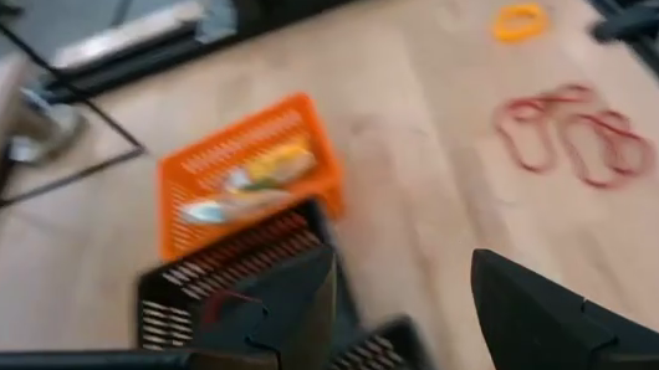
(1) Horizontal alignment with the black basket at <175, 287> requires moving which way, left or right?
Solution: left
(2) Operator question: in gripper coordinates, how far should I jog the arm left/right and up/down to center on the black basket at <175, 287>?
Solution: left: 0.159 meters and down: 0.122 meters
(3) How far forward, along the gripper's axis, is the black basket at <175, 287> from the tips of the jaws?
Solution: 0.173 meters
